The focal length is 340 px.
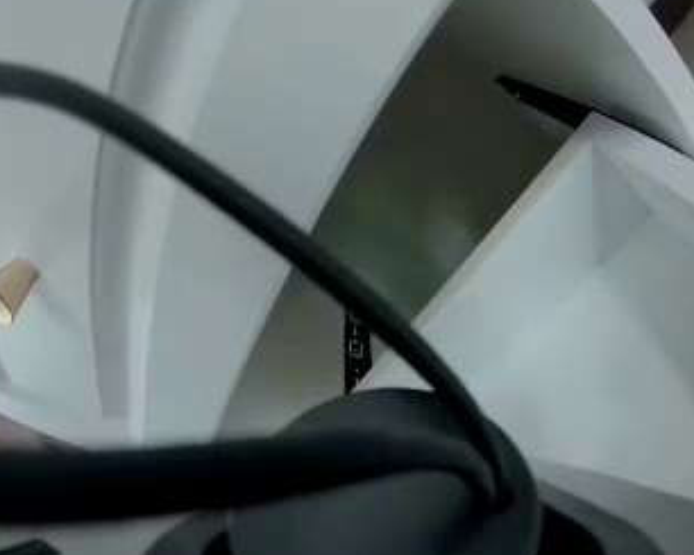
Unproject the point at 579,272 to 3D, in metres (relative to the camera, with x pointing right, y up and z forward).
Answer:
(0.149, 0.004, 0.188)

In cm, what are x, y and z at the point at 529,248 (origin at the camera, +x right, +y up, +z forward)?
(10.5, 1.8, 17.9)

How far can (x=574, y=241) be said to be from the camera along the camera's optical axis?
0.174m

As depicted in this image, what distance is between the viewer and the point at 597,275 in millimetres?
182

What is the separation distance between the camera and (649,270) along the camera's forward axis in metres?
0.150

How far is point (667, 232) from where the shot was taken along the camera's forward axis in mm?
143

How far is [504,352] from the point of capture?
0.231 metres

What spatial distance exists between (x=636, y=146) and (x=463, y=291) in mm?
125

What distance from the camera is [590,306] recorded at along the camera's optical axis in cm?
18.0

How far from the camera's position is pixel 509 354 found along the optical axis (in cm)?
22.8

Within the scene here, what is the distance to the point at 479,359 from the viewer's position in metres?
0.239

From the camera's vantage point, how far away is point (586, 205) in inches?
6.26

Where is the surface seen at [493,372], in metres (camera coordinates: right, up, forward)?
(0.109, -0.073, 0.237)
